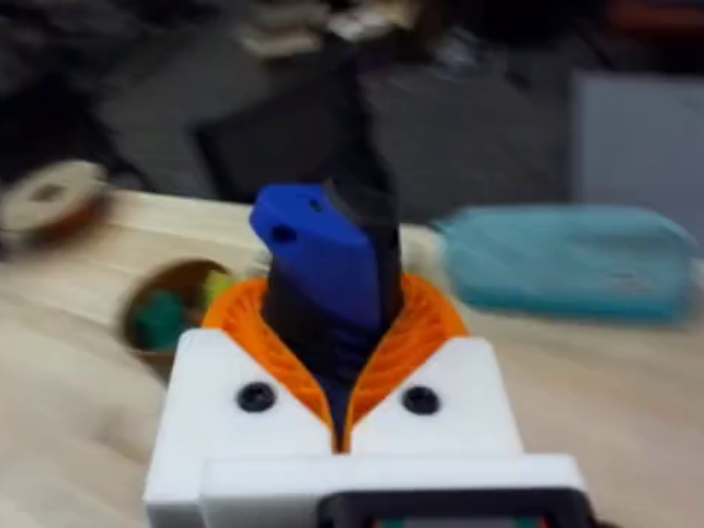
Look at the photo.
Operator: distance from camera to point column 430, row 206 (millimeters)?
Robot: Approx. 2312 millimeters.
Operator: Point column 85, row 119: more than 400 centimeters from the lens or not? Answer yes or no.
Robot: No.
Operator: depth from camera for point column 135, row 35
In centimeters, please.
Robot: Approx. 512 centimeters.
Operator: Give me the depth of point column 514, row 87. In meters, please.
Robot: Approx. 2.84 meters.
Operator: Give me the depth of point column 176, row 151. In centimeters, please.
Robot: Approx. 323 centimeters.
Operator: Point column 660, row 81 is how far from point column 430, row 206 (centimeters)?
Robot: Approx. 106 centimeters.
